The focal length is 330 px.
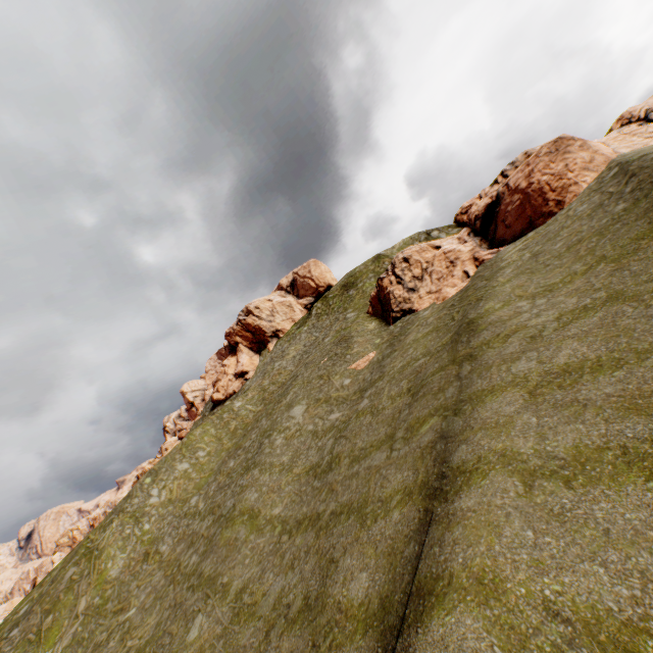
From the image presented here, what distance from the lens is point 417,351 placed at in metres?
20.7

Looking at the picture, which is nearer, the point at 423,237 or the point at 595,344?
the point at 595,344

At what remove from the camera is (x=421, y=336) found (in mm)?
22531

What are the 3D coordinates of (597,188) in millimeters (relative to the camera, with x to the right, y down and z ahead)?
(16101, -8217, 19406)

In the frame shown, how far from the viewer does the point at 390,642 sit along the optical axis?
21.6 ft

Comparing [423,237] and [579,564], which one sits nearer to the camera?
[579,564]

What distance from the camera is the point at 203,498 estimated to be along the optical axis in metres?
26.3

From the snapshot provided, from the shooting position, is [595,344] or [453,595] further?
[595,344]

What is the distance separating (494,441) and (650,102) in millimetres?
59611

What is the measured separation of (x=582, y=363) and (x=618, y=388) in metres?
1.51

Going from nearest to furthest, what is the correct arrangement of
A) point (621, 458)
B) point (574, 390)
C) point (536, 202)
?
point (621, 458)
point (574, 390)
point (536, 202)

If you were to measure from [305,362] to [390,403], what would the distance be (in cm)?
2361

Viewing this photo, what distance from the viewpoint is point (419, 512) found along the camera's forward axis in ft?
29.7

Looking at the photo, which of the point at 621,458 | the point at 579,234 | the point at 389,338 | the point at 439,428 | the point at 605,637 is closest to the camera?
the point at 605,637

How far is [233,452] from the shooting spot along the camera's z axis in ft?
100

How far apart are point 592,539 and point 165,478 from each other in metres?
33.9

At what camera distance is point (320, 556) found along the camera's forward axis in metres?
11.4

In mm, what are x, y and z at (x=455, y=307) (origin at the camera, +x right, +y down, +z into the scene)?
(8635, -1263, 21844)

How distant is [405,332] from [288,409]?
12126 mm

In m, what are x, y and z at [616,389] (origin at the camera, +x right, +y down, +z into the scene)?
(6.89, 1.49, 7.75)

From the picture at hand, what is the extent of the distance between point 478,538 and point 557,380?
5.20 metres

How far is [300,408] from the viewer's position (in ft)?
89.2

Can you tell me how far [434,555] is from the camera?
7.18 meters
